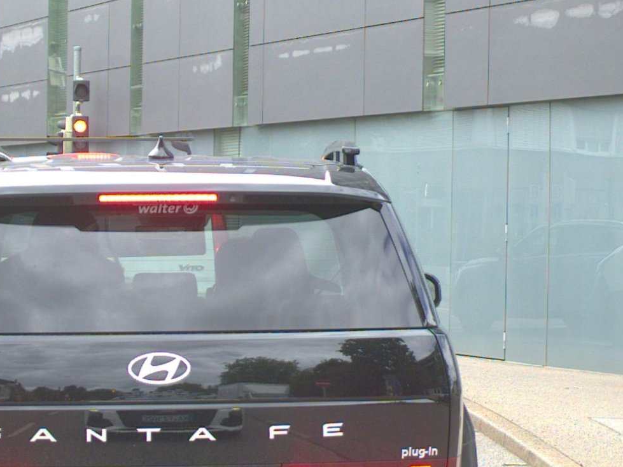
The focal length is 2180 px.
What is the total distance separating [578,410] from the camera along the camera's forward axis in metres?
16.4

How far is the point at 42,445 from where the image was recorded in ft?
18.9

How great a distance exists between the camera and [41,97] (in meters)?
38.7

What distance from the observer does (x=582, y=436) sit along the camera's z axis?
14.3 metres

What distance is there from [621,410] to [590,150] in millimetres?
6318

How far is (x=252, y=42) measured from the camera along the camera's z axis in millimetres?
30122

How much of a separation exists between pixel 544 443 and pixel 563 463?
117 cm

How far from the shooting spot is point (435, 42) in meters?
25.3

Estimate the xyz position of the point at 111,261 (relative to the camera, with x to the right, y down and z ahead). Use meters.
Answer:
(-0.73, 0.10, 7.96)

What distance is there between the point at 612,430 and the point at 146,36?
2013cm

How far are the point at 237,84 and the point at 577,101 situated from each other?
29.1 feet

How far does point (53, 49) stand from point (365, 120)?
12.1m

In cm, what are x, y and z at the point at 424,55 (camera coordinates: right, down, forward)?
(132, -207, 2542)

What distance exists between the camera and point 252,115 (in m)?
30.1

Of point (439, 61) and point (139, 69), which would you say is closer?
point (439, 61)

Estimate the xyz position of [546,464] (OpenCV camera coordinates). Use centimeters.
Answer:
(142, 138, 1314)

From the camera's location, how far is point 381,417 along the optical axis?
579 centimetres

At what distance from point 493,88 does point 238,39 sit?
7.33 metres

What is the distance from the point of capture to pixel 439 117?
25.4m
